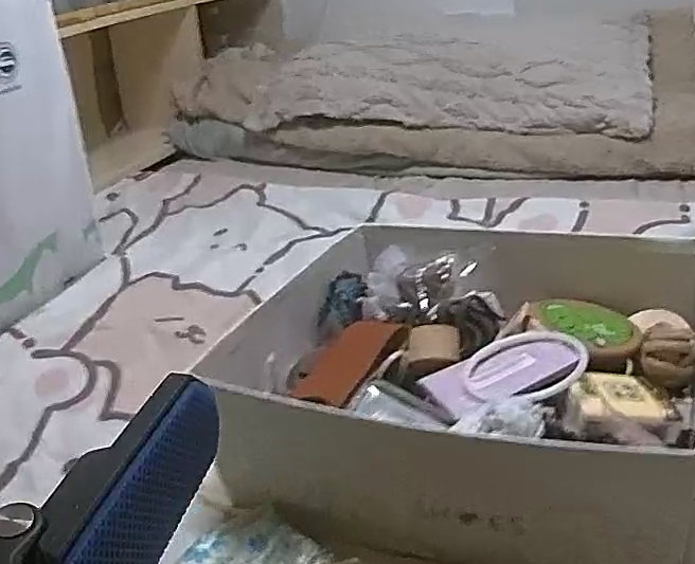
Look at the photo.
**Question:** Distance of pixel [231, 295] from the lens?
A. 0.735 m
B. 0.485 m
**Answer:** A

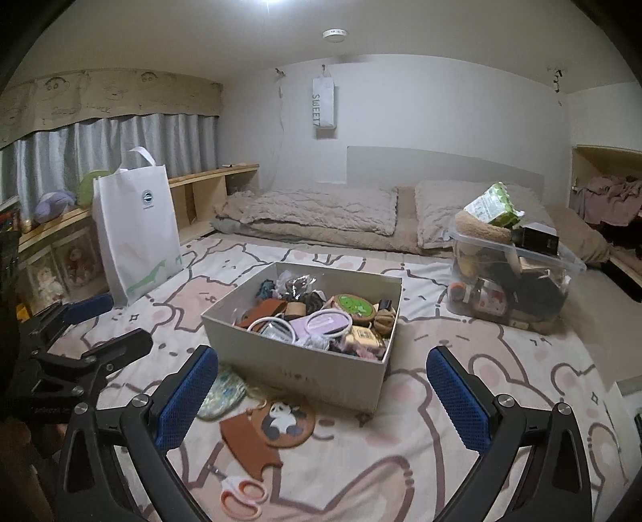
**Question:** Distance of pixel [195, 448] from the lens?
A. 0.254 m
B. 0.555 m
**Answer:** A

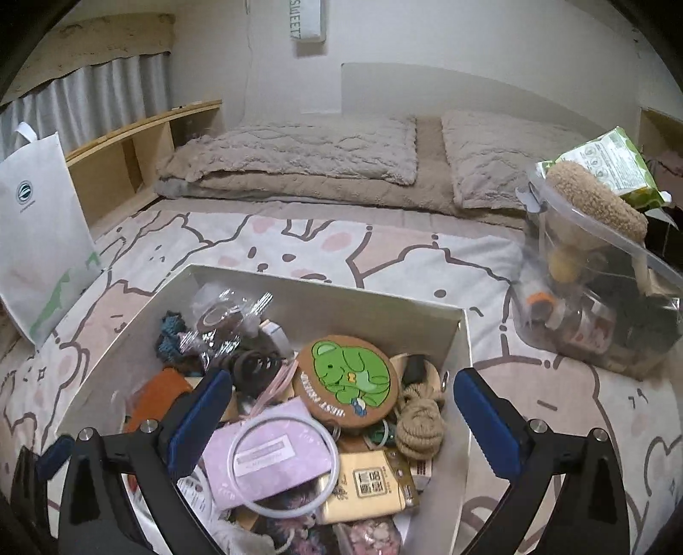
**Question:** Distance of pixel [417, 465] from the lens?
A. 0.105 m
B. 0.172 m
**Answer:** B

